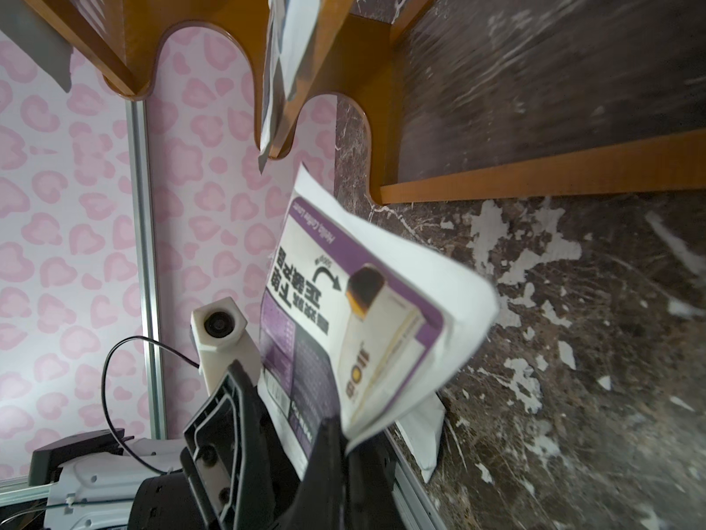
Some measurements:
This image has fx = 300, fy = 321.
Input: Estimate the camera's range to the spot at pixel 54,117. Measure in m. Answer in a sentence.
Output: In this image, the depth of the spot at pixel 54,117 is roughly 0.527 meters.
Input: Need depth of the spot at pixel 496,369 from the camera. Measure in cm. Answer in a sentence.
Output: The range from the camera to the spot at pixel 496,369 is 23.4 centimeters.
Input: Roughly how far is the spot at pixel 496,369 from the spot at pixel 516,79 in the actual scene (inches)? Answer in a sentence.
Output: The vector from the spot at pixel 496,369 to the spot at pixel 516,79 has a length of 7.8 inches.
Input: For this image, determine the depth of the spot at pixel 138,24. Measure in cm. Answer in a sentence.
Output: Looking through the camera, the spot at pixel 138,24 is about 26.4 centimeters away.
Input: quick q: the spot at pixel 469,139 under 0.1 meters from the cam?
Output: no
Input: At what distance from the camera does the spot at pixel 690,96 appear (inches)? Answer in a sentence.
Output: From where the picture was taken, the spot at pixel 690,96 is about 5.2 inches away.
